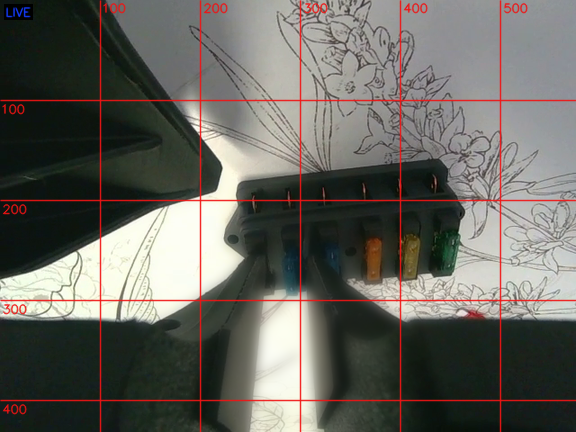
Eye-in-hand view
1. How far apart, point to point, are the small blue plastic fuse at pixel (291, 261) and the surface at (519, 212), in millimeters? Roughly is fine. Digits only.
121
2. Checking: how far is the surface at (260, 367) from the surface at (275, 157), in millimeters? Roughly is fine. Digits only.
149
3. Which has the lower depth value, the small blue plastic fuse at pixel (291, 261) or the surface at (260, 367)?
small blue plastic fuse at pixel (291, 261)
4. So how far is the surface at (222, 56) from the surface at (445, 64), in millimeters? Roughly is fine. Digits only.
87
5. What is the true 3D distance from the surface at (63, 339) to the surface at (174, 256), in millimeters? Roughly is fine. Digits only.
157
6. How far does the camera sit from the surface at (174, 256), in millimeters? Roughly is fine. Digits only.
185
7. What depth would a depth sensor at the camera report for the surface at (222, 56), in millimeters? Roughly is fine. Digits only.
135
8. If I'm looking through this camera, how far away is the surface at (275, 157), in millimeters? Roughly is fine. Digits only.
157
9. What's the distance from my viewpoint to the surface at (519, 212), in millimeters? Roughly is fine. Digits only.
176
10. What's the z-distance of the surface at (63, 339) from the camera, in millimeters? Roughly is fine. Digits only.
33
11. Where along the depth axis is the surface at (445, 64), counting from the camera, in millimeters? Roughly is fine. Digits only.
139
